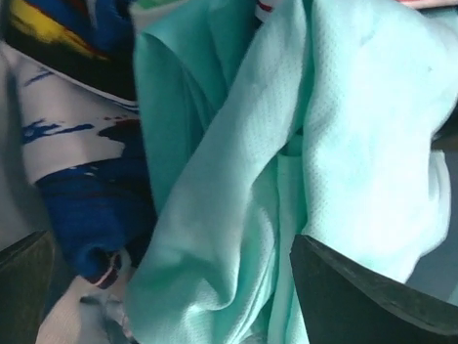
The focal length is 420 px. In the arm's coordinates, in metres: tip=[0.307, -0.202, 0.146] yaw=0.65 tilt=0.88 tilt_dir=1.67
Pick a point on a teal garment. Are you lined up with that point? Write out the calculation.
Teal garment: pixel (294, 114)
Going straight down, the gripper lands at: (104, 207)
Error right in the image ≈ 0.030 m
Error up in the image ≈ 0.044 m
Image right, in the arm's axes = (cos(yaw), sin(yaw)) = (cos(0.65), sin(0.65)) = (0.796, 0.605)
Image up, in the arm's axes = (-sin(yaw), cos(yaw)) = (-0.605, 0.796)
Move = error right × image right + error up × image up = 0.030 × (0.796, 0.605) + 0.044 × (-0.605, 0.796) = (-0.003, 0.053) m
Target = tip + move = (0.307, -0.202) + (-0.003, 0.053) = (0.304, -0.149) m
Distance to move = √((-0.003)² + 0.053²) = 0.053 m
Lined up (within 0.02 m)? 0.053 ≥ 0.02, so no
